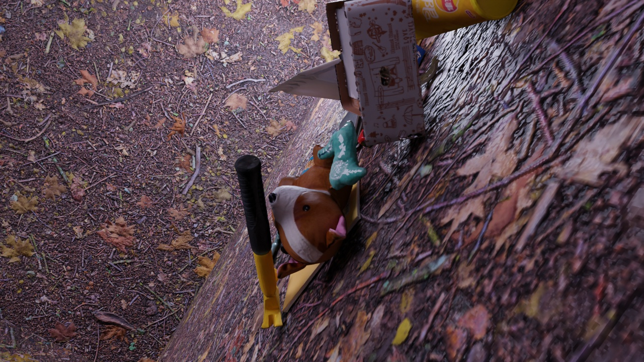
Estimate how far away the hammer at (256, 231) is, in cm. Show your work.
Edge pixels: (246, 155), (270, 326)
Actual span across the line of sight ≈ 24.1 cm
Span in pixels = √((270 − 246)² + (326 − 155)²) = 173 px
Focal length ≈ 460 px
Distance from the camera = focal length × actual span / span in pixels = 460 × 24.1 / 173 = 64.1 cm
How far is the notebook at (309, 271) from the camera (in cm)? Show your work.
Edge pixels: (359, 197), (282, 310)
Actual span across the line of sight ≈ 21.8 cm
Span in pixels = √((359 − 282)² + (310 − 197)²) = 137 px
Distance from the camera = focal length × actual span / span in pixels = 460 × 21.8 / 137 = 73.2 cm
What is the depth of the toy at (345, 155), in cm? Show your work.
Edge pixels: (334, 132), (350, 186)
Actual span across the line of sight ≈ 7.2 cm
Span in pixels = √((350 − 334)² + (186 − 132)²) = 56 px
Distance from the camera = focal length × actual span / span in pixels = 460 × 7.2 / 56 = 59.1 cm
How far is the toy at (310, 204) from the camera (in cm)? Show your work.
Edge pixels: (315, 145), (329, 259)
Actual span across the line of sight ≈ 15.9 cm
Span in pixels = √((329 − 315)² + (259 − 145)²) = 115 px
Distance from the camera = focal length × actual span / span in pixels = 460 × 15.9 / 115 = 63.6 cm
